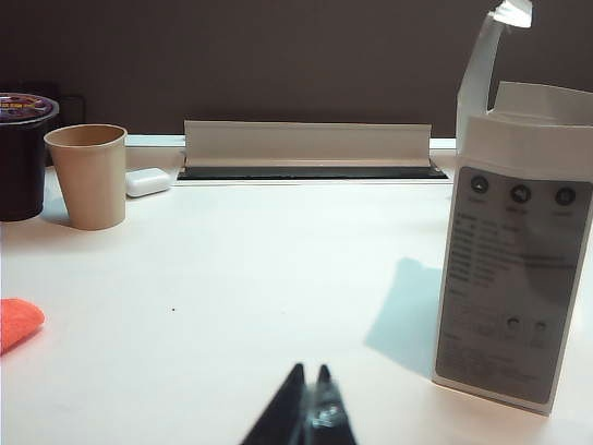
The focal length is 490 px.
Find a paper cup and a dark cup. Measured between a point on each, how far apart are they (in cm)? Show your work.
Paper cup: at (91, 176), depth ≈ 48.4 cm
Dark cup: at (22, 151), depth ≈ 48.3 cm
Offset across the image ≈ 7.1 cm
Depth offset = 48.4 - 48.3 = 0.1 cm
Total distance = √(offset across the image² + depth offset²) = √(7.1² + 0.1²) = 7.1 cm
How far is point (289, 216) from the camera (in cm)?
56.7
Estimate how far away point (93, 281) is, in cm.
42.7
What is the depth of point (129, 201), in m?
0.58
